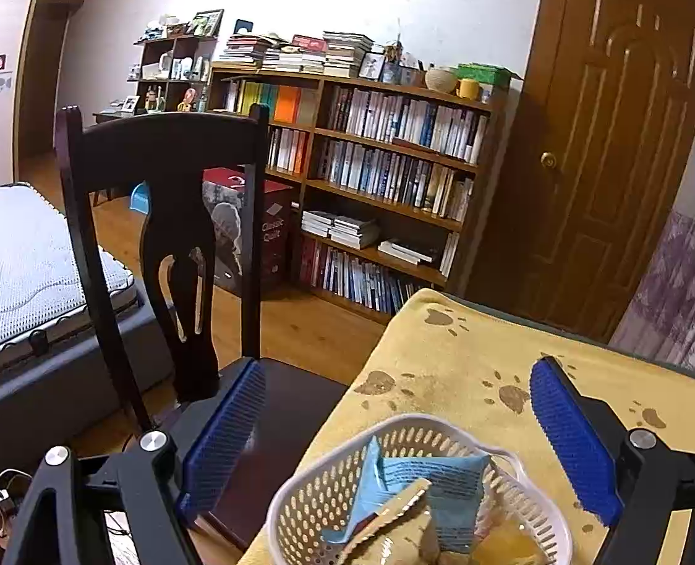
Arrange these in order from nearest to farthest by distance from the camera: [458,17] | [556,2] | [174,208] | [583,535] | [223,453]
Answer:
[223,453] → [583,535] → [174,208] → [556,2] → [458,17]

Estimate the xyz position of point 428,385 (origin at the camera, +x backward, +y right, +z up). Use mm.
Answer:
(-377, 81, -107)

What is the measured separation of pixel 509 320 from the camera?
1.784 feet

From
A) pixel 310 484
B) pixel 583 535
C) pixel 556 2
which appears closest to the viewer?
pixel 310 484

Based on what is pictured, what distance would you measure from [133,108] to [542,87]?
2.779 meters

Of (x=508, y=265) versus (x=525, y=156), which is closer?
(x=525, y=156)

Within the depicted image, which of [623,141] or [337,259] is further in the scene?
[337,259]

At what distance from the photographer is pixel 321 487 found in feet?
0.690

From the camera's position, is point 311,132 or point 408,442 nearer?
point 408,442

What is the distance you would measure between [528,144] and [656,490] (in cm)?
171.1

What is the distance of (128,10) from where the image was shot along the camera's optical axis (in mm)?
2488

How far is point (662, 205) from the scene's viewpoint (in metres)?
1.226

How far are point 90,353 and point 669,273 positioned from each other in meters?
1.976

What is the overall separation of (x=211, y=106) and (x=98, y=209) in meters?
1.343

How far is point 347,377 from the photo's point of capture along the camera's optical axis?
1.497 metres

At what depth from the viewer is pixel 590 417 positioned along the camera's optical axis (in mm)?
78

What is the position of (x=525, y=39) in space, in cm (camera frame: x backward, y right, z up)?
(-129.1, 75.5, 107.4)

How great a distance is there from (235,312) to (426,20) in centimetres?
165.0

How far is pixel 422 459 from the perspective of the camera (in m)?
0.209

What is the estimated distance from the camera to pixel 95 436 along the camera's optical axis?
0.926 m

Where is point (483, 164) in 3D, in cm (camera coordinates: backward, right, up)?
(-144.5, 55.3, 48.5)

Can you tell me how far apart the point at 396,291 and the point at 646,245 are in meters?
1.223

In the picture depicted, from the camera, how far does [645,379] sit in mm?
430
